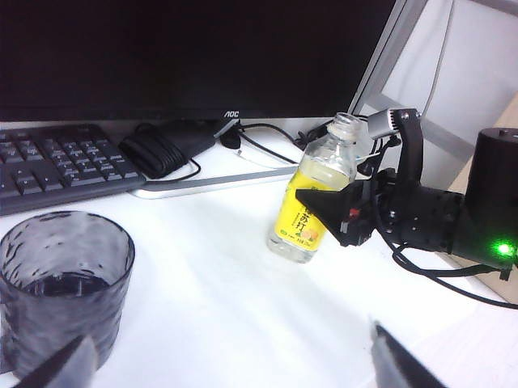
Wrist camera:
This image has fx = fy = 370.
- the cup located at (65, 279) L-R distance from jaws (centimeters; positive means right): -13
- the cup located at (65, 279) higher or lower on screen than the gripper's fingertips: higher
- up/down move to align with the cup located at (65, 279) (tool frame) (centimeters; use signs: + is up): -9
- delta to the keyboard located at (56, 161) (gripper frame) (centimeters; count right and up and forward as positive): (-22, -8, 30)
